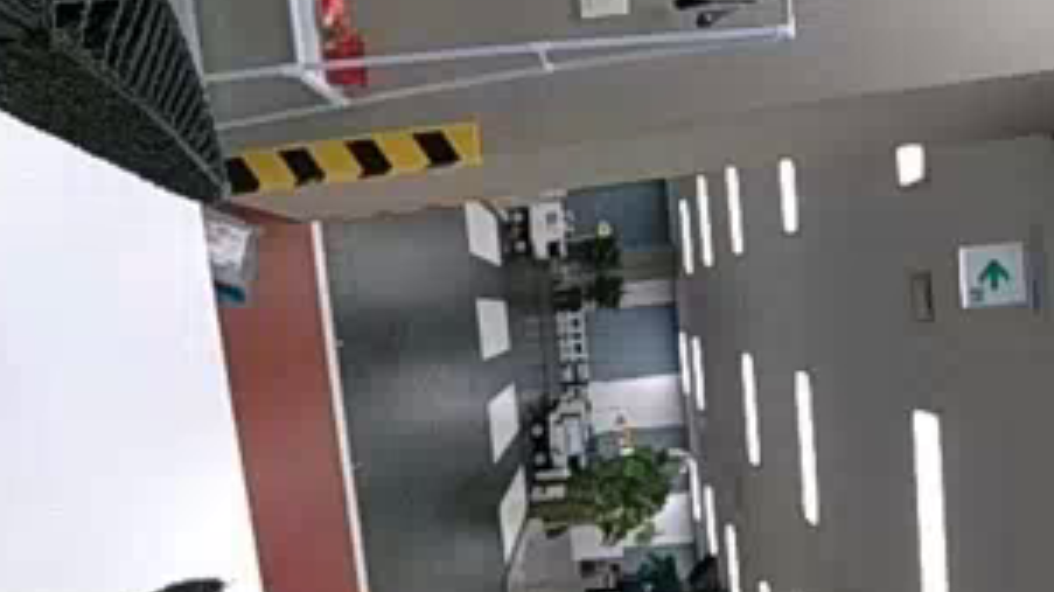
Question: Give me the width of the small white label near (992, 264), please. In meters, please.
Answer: around 0.23 m

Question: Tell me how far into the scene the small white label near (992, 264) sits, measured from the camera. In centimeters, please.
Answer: around 277 cm

